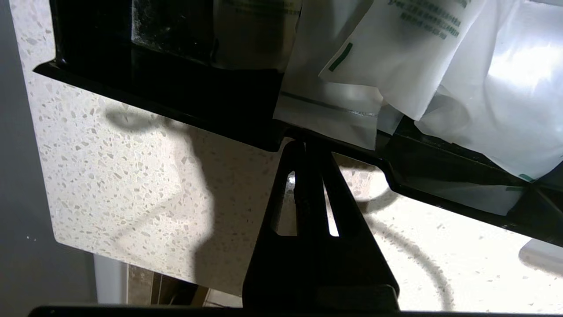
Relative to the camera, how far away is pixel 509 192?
0.420ft

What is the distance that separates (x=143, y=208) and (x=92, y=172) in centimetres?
4.0

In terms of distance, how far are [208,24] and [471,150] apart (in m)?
0.141

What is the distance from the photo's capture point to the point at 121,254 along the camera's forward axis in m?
0.235

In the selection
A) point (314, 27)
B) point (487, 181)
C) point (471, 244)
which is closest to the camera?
point (314, 27)

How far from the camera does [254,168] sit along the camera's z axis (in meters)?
0.172

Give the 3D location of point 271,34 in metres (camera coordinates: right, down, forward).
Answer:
(-0.005, -0.058, 0.128)

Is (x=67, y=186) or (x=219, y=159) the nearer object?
(x=219, y=159)

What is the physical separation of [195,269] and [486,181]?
8.25 inches

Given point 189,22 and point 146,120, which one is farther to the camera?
point 146,120

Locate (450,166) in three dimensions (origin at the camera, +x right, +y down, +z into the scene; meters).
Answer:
(0.079, 0.001, 0.134)

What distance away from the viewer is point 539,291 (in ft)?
0.660

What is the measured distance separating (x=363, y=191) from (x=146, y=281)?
2.407 feet

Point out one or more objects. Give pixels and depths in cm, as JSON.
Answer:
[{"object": "counter", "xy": [122, 176], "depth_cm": 18.8}]

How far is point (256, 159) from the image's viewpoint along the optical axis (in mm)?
168

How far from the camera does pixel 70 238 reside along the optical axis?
23.3 cm

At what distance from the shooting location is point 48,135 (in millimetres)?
178

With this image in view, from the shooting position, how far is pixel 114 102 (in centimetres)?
15.8
